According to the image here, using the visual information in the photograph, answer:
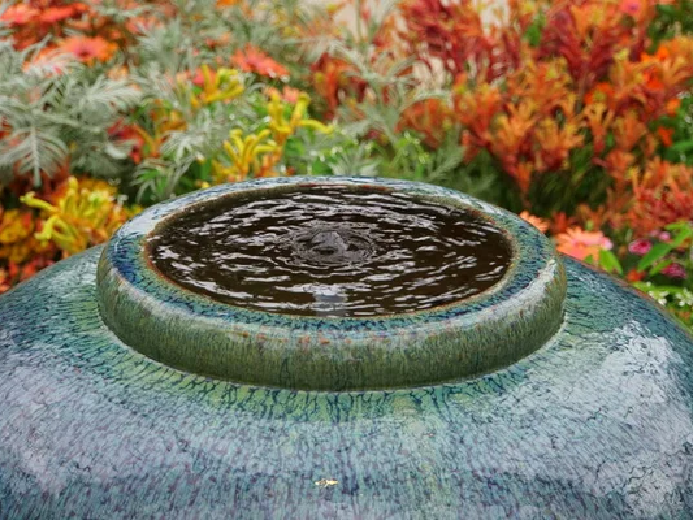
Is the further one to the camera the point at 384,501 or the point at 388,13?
the point at 388,13

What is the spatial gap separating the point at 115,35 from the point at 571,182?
72.7 inches

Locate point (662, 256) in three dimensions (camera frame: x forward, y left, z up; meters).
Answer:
(2.91, -0.94, 0.01)

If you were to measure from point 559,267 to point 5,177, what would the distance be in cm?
189

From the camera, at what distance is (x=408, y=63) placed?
3696 mm

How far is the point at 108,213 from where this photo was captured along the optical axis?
2695 mm

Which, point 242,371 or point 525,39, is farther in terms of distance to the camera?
point 525,39

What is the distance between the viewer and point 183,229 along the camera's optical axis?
176cm

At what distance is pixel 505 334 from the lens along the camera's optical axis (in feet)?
4.67

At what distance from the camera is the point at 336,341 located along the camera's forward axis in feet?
4.43

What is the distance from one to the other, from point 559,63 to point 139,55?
60.4 inches

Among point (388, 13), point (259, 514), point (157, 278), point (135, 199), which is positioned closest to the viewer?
point (259, 514)

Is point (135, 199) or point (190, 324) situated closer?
point (190, 324)

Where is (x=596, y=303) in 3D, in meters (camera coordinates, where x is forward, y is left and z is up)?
(1.71, -0.44, -0.08)

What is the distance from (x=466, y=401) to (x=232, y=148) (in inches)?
57.4

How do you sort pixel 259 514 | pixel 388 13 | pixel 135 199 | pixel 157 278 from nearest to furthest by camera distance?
pixel 259 514
pixel 157 278
pixel 135 199
pixel 388 13

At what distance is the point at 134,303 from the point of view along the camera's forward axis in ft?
4.80

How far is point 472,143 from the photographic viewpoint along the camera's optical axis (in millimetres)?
3452

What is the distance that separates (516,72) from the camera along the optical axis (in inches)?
138

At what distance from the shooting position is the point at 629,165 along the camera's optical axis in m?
3.55

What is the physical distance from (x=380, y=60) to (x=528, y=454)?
2.46 meters

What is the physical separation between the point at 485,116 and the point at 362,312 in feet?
6.68

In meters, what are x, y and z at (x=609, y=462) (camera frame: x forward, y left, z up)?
(1.36, -0.37, -0.28)
